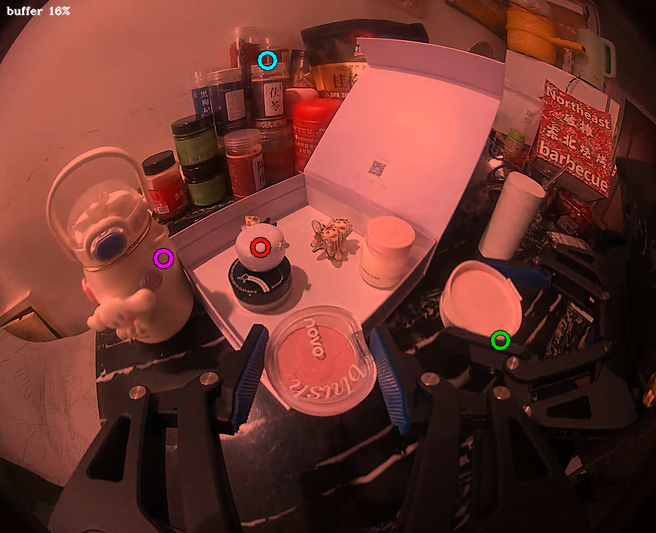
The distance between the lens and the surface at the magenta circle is 18.9 centimetres.
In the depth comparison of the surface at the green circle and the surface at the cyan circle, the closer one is the surface at the green circle.
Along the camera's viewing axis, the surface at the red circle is 23.4 centimetres out.
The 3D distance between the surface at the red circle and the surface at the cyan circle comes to 39.9 centimetres.
